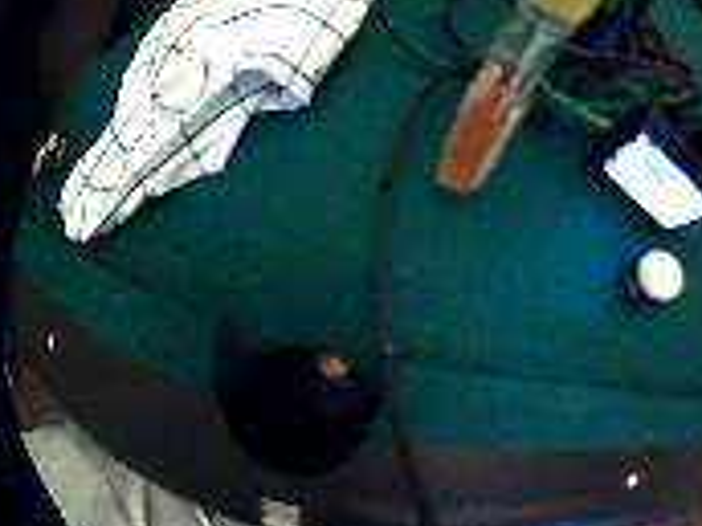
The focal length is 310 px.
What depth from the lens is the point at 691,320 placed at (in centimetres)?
18.8

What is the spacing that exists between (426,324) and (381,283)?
4.8cm

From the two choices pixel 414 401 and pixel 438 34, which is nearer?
pixel 414 401

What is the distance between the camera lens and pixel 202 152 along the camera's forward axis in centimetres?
27.7

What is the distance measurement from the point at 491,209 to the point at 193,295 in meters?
0.268

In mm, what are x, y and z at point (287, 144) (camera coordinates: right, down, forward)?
(-63, -107, 285)

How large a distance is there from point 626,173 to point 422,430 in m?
0.305

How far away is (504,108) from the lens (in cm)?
15.4

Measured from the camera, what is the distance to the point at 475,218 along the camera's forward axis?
0.823ft

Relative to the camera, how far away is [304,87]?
25.8cm

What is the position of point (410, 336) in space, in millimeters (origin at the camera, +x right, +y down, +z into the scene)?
(44, 58, 238)

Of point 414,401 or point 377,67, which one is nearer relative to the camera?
point 414,401

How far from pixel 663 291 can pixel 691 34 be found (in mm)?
635

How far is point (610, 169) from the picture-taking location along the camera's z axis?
22.4 cm

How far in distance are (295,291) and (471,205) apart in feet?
0.537

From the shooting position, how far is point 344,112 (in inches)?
11.24

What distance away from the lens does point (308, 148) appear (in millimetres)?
282

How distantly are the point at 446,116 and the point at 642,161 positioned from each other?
0.195 meters

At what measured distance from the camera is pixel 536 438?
186mm

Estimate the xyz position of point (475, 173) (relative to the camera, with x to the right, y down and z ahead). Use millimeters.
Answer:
(89, -69, 213)
